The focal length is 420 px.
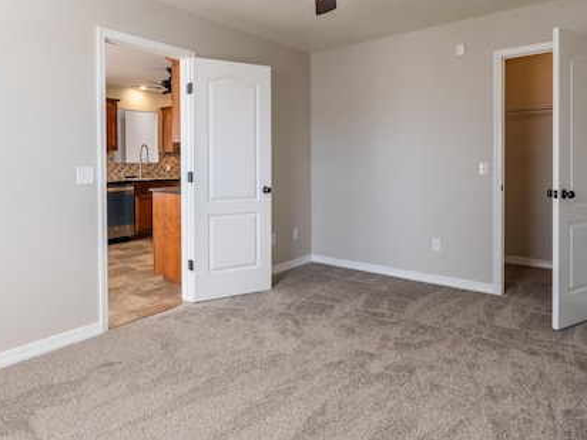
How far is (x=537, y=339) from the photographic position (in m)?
3.11

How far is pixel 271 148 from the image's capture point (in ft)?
14.1

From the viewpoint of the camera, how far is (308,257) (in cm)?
519

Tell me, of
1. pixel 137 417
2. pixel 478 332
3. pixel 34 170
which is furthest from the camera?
pixel 478 332

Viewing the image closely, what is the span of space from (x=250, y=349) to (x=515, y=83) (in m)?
4.49

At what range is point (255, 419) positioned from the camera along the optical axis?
2006 mm

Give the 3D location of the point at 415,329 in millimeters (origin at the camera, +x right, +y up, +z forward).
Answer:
(831, -760, 3204)

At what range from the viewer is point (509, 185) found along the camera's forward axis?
17.8ft

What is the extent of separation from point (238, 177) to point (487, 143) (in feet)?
7.47

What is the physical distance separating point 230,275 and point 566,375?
94.0 inches

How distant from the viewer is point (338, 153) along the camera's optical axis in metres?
4.90

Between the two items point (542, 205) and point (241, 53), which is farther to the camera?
point (542, 205)

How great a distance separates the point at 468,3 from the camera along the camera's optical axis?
3.58m

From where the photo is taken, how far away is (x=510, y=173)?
5.38m

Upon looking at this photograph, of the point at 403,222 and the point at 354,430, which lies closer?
the point at 354,430

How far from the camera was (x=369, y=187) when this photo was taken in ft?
15.6

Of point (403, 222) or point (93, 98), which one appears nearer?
point (93, 98)

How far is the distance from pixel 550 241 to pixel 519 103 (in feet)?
5.25

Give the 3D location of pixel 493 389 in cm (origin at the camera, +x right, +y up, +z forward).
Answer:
(100, -86, 241)

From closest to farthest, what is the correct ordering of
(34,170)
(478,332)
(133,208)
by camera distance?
(34,170), (478,332), (133,208)

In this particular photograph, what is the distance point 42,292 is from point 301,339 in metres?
1.73

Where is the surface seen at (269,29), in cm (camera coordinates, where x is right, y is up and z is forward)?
(-24, 186, 397)

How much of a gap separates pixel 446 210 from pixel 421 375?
2205 millimetres
